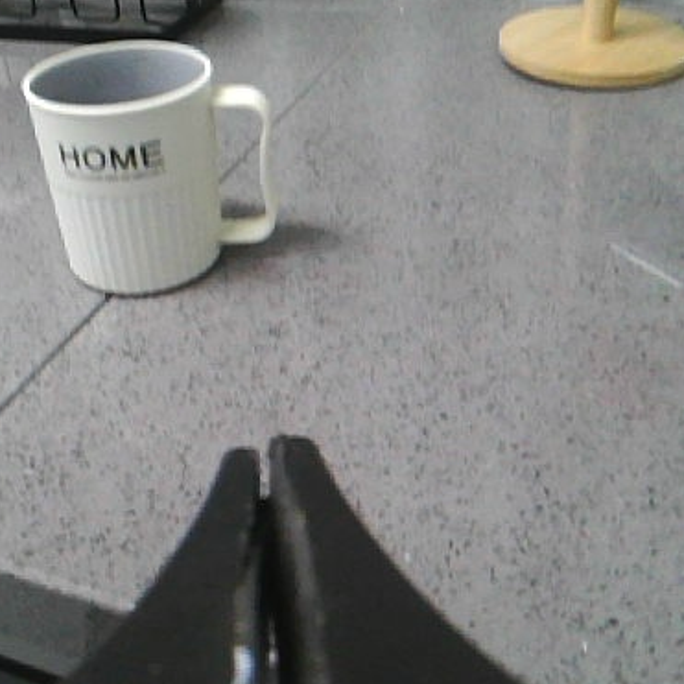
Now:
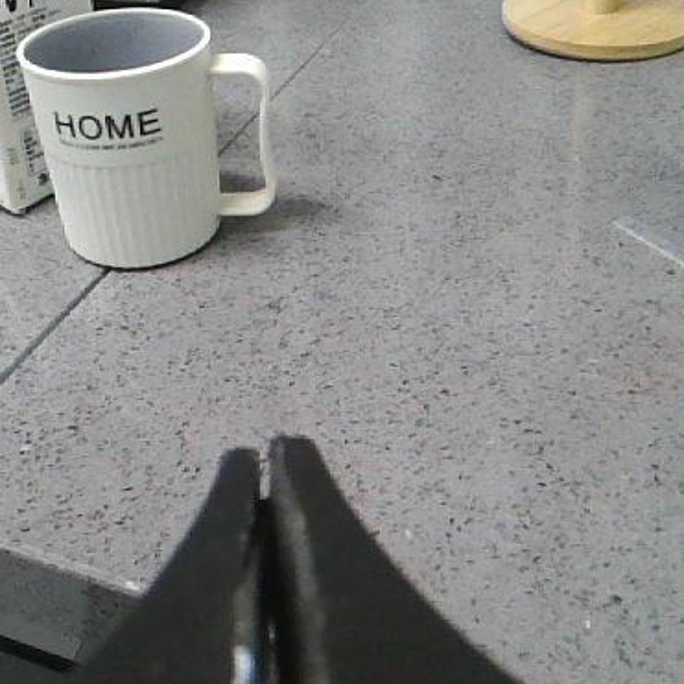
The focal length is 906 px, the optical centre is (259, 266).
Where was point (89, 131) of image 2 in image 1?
[93, 162]
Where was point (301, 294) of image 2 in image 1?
[302, 319]
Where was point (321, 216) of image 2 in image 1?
[321, 242]
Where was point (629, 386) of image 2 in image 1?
[625, 410]
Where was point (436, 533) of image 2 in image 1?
[434, 557]
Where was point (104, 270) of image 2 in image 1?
[106, 296]
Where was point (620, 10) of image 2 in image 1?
[615, 38]
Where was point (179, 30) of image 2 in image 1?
[182, 64]
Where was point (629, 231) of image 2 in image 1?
[625, 256]
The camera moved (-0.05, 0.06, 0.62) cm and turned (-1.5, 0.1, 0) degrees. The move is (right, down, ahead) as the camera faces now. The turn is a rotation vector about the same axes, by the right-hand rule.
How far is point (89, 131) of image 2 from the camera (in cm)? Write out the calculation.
In image 1: (93, 162)
Lens distortion: small
Without the rotation = (93, 162) rotated by (1.5, -0.1, 0) degrees = (91, 138)
Parallax in y = 138 − 131 = 7 px, too small to triangulate
Estimated depth ≈ 37.1 cm
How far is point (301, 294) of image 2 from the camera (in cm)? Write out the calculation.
In image 1: (302, 319)
Lens distortion: small
Without the rotation = (302, 319) rotated by (1.5, -0.1, 0) degrees = (300, 295)
Parallax in x = 300 − 301 = -1 px, too small to triangulate
Estimated depth ≈ 39.4 cm
